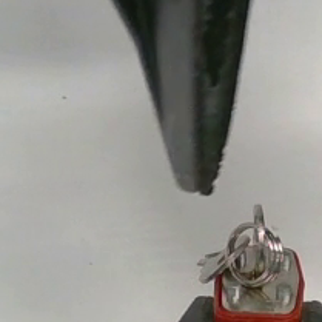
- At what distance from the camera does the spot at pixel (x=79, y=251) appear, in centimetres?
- approx. 22.3 cm
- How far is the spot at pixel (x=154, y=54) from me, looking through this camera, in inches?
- approx. 4.1 in
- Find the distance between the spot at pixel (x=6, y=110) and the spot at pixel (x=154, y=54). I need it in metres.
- approx. 0.162 m
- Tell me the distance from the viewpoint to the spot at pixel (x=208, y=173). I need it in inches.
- approx. 4.1 in
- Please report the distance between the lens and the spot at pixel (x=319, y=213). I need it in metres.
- approx. 0.215 m
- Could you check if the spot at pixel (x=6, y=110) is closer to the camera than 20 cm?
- no
